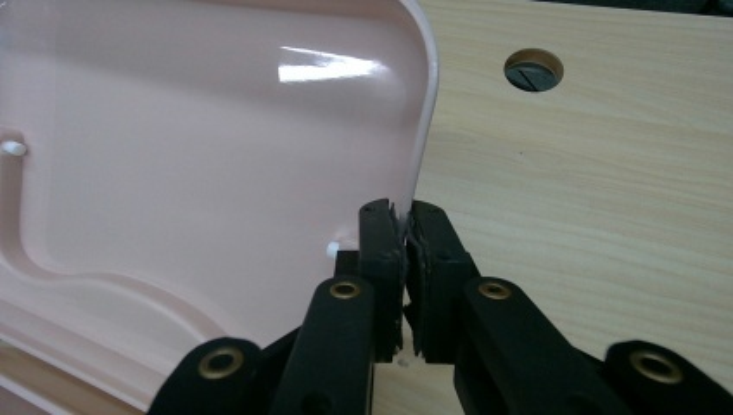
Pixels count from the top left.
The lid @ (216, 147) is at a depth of 18.9 cm.
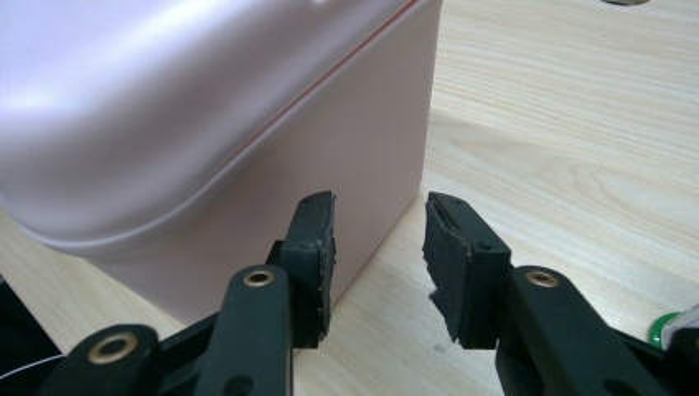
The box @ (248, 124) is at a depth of 8.5 cm.
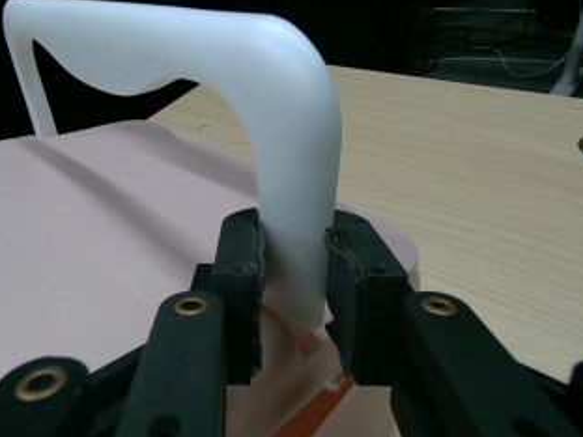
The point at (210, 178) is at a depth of 17.1 cm.
